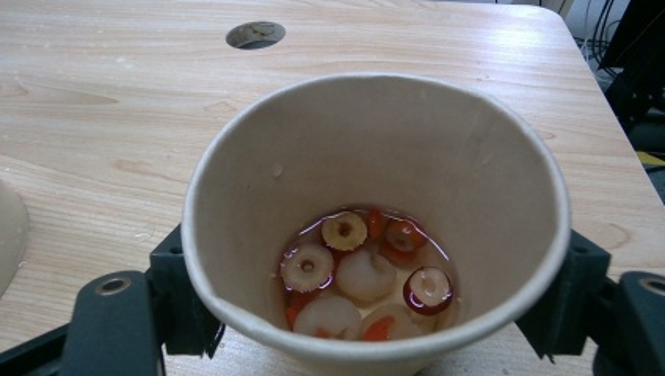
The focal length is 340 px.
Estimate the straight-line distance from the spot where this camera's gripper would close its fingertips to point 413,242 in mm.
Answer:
28

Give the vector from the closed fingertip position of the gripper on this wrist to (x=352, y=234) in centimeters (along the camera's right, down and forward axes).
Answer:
(-0.1, 1.1, 1.4)

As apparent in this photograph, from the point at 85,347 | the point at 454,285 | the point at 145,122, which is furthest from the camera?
the point at 145,122

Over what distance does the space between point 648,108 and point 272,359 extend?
1389 mm

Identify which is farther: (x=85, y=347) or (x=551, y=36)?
(x=551, y=36)

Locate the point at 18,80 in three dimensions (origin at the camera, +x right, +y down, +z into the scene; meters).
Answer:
(-0.231, -0.079, 0.250)

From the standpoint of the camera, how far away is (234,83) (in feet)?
0.778

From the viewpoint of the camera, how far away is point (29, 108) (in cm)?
22.6

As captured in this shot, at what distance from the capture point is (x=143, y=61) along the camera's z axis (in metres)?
0.262

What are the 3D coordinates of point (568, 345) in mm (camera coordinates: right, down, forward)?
(49, 33, 70)

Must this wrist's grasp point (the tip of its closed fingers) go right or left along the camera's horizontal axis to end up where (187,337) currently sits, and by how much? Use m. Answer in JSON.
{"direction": "left", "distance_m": 0.040}

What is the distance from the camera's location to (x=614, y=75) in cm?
115.0

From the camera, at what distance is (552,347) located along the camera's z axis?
0.230 feet

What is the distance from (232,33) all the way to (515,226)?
0.281 m

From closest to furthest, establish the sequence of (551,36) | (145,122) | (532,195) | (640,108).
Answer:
(532,195) → (145,122) → (551,36) → (640,108)

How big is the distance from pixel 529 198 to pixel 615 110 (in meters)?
1.331

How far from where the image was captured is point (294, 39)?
275mm

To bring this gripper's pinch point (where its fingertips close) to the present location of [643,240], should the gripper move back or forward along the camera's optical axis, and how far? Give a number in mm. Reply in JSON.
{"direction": "forward", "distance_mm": 35}

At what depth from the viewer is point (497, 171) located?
0.084m

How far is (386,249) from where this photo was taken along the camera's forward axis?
124 mm

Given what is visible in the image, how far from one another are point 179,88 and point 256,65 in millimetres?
57

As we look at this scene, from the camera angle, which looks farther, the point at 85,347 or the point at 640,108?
the point at 640,108

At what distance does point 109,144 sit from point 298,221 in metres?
0.147

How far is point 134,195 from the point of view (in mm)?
174

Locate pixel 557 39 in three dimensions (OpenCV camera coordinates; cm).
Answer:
(17.4, -11.4, 26.0)

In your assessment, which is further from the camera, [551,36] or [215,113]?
[551,36]

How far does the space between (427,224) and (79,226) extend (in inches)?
6.33
